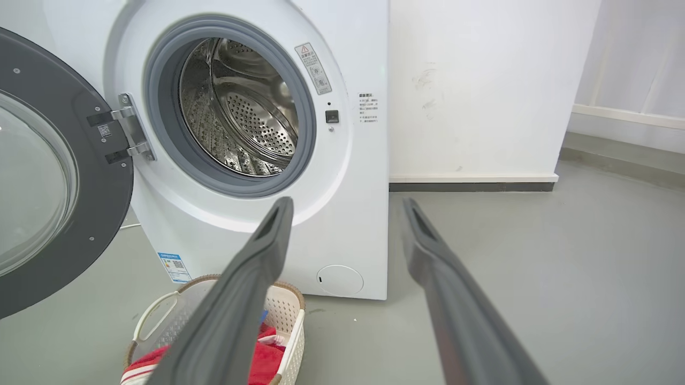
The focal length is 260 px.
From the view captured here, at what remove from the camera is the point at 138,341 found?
465mm

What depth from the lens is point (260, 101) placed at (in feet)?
2.745

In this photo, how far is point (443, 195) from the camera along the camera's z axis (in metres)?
1.094

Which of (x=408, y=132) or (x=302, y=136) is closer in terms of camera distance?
(x=302, y=136)

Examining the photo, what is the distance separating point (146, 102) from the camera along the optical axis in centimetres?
50.5

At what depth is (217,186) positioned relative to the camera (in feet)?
1.888

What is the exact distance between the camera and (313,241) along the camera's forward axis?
0.582 meters

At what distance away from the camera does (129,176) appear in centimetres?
52.8

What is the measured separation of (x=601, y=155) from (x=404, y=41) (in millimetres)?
1061

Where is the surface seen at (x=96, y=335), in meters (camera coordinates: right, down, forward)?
(-0.635, 0.380, 0.650)

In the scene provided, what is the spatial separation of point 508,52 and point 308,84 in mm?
775

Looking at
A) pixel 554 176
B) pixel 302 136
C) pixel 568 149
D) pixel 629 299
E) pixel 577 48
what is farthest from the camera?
pixel 568 149

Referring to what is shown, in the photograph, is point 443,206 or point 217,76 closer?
point 217,76

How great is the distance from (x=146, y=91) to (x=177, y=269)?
1.532ft

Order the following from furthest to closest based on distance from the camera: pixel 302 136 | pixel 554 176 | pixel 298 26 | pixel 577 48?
pixel 554 176, pixel 577 48, pixel 302 136, pixel 298 26

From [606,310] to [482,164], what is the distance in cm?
59.4

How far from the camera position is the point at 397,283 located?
0.727 meters

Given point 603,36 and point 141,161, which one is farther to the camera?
point 603,36

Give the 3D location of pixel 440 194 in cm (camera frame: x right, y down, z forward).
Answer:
(41.7, 2.4, 110.4)

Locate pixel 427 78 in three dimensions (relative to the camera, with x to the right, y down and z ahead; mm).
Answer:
(304, -391, 928)

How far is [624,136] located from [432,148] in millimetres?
1036

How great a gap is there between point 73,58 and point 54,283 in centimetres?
41.6

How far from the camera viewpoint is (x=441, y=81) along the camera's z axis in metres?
0.925
